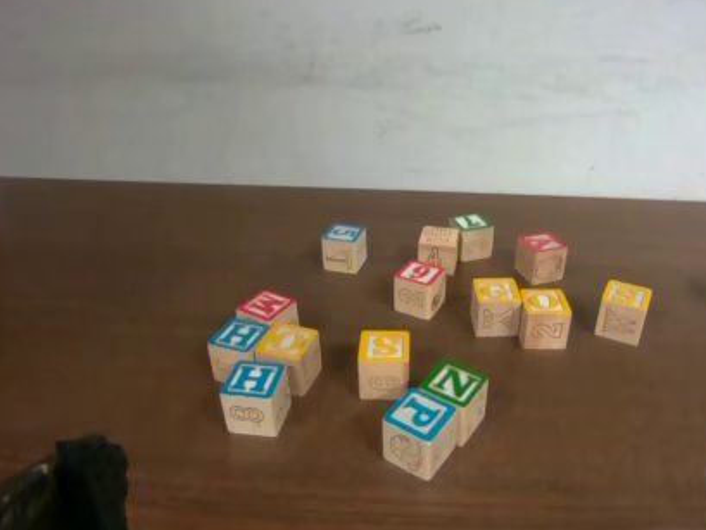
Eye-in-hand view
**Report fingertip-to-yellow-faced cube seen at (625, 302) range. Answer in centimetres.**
32.9 centimetres.

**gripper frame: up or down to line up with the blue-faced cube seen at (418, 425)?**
Down.

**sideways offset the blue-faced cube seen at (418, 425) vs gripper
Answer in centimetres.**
Right: 1.0 centimetres.

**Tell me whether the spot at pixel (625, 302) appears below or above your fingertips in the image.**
Above.

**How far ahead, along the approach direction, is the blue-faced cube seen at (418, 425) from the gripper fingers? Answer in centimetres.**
15.0 centimetres.

